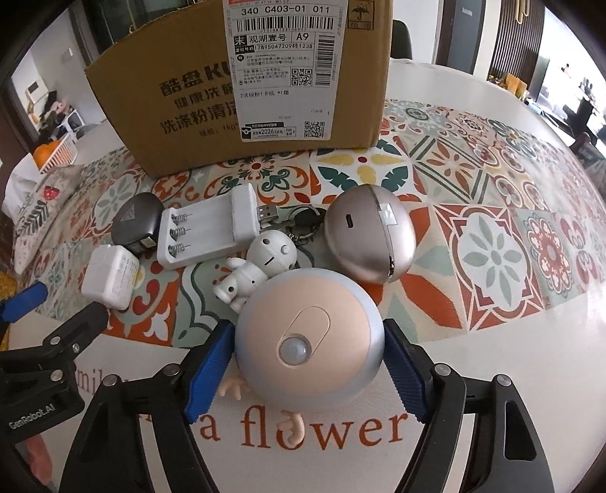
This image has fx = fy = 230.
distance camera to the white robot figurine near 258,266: 12.3cm
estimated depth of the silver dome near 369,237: 11.7cm
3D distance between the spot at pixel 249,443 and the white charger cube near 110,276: 14.1cm
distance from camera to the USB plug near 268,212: 16.0cm
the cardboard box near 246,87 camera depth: 13.4cm
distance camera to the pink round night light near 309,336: 9.2cm
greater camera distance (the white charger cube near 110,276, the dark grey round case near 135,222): the dark grey round case
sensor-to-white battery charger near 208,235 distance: 15.3cm
